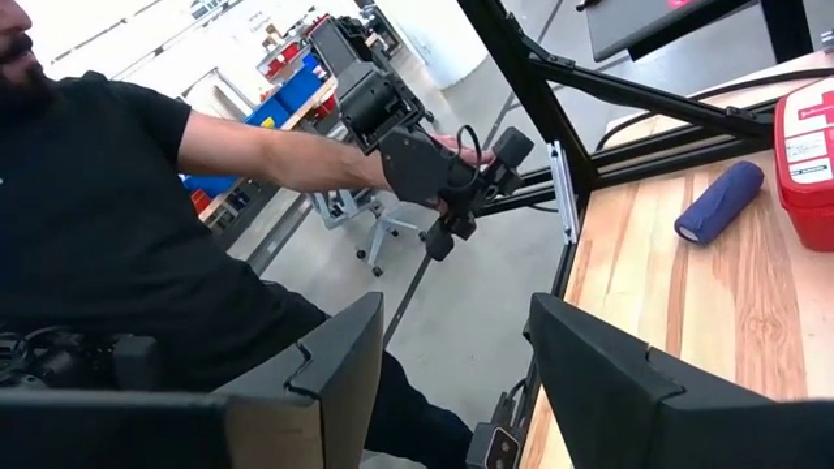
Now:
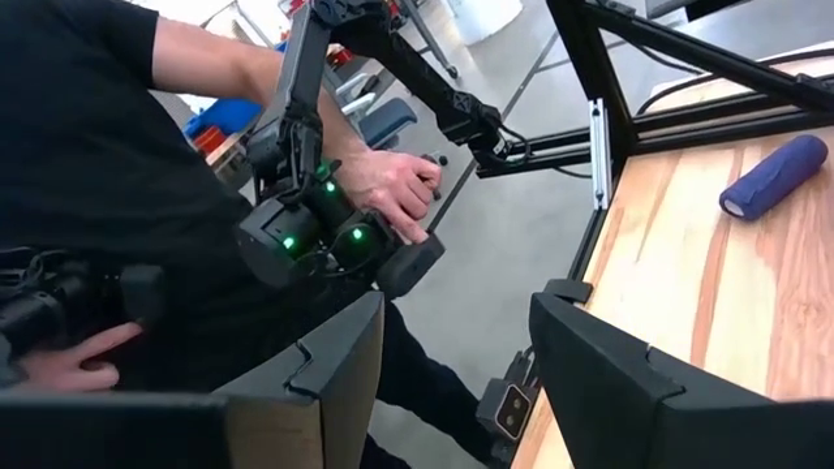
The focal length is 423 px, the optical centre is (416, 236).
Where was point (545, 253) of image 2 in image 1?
[534, 285]
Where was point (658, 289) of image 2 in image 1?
[629, 318]
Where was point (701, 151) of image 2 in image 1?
[656, 181]
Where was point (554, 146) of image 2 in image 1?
[524, 186]
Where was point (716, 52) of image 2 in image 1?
[651, 93]
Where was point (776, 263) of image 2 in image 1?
[732, 284]
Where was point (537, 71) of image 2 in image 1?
[509, 108]
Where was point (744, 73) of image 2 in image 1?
[679, 109]
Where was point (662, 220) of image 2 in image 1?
[627, 250]
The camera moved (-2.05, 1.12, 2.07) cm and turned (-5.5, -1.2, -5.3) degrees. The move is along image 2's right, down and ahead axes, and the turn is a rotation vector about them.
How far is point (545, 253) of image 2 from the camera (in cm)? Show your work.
Match in image 1: (534, 285)
Lens distortion: small
Without the rotation = (534, 285) rotated by (5.5, 1.2, 5.3) degrees = (539, 255)
Disparity in x = 539 - 545 = -6 px, too small to triangulate
Estimated depth: about 193.1 cm
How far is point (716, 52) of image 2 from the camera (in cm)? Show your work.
Match in image 1: (651, 93)
Lens distortion: small
Without the rotation = (651, 93) rotated by (5.5, 1.2, 5.3) degrees = (686, 68)
Disparity in x = 686 - 716 = -30 px
Pixels from centre = 686 - 416 = 270 px
Depth = (focal length * move right - pixels from centre * move ahead) / disparity = (423 * (-2.05) - 270 * 2.07) / (-30) = (-867.15 - 558.9) / (-30) = -1426.05 / (-30) = 47.5 cm
